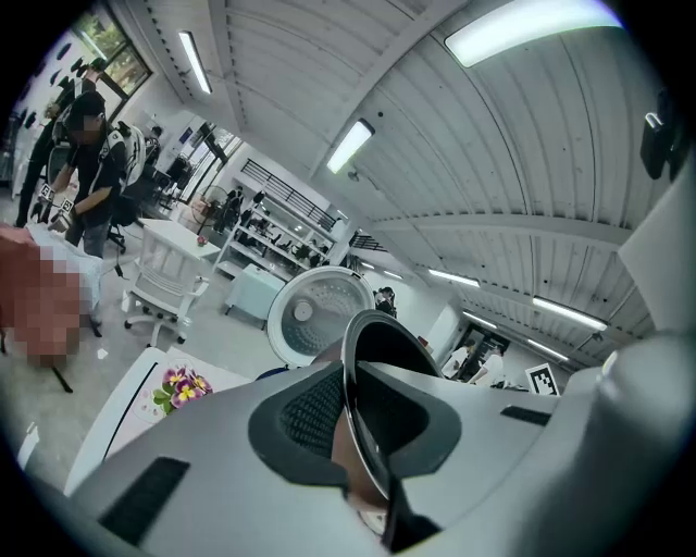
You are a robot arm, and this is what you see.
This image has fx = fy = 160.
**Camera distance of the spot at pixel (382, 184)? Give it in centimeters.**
252.8

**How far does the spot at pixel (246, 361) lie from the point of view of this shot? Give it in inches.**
56.5

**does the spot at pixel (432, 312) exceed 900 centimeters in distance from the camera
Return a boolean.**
false

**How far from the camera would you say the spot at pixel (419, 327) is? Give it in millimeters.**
4500

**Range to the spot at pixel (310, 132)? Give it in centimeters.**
201.1

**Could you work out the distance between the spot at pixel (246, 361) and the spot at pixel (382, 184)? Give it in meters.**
3.156

